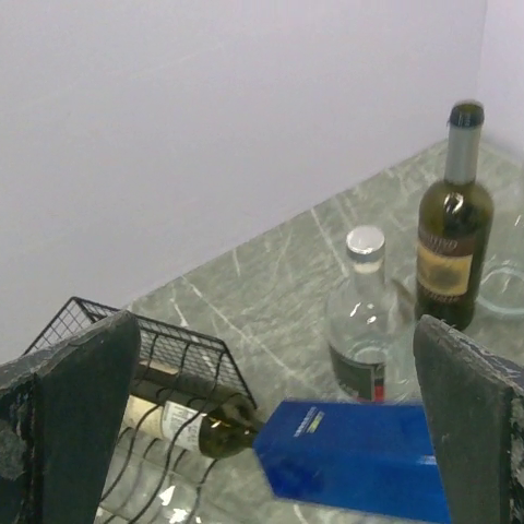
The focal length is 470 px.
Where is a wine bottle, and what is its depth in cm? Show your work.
Position in the image: (181, 404)
Endpoints: (181, 447), (206, 380)
Apparent size = √((206 - 181)² + (447 - 380)²) = 72 px
True size ≈ 7.1 cm
Distance = focal length · true size / apparent size = 470 · 7.1 / 72 = 46.3 cm
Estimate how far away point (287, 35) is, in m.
0.62
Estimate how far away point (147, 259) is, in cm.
69.3
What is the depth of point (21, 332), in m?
0.65
